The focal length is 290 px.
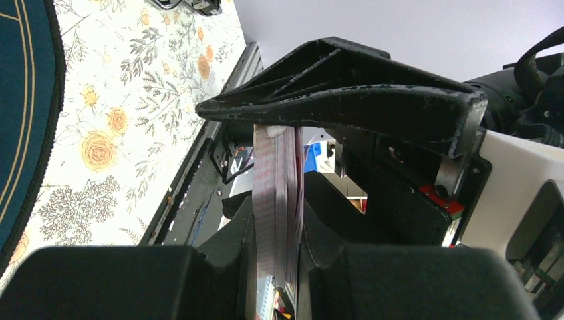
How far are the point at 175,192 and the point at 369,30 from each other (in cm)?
60.0

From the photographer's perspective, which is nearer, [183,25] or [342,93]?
[342,93]

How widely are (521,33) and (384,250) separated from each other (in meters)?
0.874

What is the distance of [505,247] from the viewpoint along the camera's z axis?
11.5 cm

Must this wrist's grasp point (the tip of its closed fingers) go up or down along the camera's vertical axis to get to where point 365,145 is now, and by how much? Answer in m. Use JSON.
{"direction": "up", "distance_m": 0.028}

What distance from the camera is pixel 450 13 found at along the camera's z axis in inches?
25.40

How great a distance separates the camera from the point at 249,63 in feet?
2.291

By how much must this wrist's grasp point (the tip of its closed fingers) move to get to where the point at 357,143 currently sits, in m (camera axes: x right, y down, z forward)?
(0.045, -0.030, 0.016)

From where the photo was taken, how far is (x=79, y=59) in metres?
0.264

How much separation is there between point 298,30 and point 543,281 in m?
0.740

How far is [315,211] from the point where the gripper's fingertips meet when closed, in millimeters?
34

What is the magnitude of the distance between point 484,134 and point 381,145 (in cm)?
4.9

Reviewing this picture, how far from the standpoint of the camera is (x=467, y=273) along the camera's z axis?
0.105ft

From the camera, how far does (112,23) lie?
302mm

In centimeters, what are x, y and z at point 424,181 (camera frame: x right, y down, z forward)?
(6.8, 0.9, 13.7)

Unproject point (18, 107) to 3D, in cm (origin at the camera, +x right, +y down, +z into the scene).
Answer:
(-19.6, -4.1, 20.9)

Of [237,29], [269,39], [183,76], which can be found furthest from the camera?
[269,39]

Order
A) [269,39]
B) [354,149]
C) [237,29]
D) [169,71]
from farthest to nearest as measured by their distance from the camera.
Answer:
[269,39] → [237,29] → [169,71] → [354,149]

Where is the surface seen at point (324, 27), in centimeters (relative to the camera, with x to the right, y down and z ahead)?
(10.3, -34.0, 71.6)

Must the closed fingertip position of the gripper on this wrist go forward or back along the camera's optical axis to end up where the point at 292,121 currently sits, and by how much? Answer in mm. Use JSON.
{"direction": "back", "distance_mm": 27}

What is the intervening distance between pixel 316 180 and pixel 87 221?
222 millimetres

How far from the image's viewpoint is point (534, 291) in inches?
3.91

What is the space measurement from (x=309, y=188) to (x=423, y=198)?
0.078 m

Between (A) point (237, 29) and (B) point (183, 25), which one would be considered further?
(A) point (237, 29)

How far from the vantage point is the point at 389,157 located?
15.3 cm

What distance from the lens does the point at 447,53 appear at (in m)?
0.715
